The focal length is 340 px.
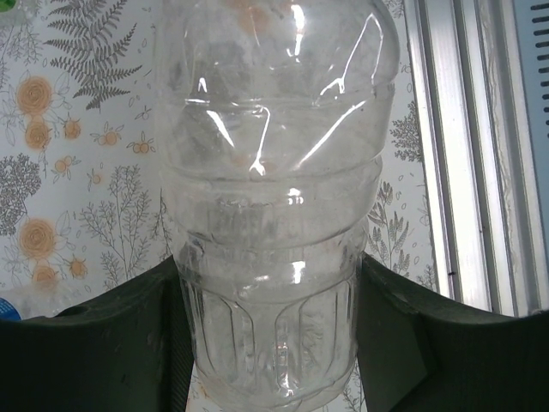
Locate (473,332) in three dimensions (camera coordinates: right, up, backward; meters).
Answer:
(0.030, -0.018, -0.049)

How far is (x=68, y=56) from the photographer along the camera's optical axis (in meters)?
0.339

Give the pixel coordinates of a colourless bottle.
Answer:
(274,172)

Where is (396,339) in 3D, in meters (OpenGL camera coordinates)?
(0.030, -0.032, -0.080)

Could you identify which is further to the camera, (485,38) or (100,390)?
(485,38)

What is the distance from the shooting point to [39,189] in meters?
0.339

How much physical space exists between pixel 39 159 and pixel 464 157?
408 millimetres

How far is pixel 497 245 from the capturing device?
0.284 meters

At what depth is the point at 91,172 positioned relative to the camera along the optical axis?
0.332 meters

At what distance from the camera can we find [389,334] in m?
0.085

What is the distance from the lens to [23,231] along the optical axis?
34.0 cm

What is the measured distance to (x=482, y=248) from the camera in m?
0.286

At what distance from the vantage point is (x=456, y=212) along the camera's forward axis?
0.289 meters

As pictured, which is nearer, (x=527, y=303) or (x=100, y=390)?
(x=100, y=390)

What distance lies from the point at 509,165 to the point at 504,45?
10.3 centimetres

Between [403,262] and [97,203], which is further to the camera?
[97,203]

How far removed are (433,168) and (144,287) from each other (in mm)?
272

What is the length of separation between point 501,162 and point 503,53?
94 mm
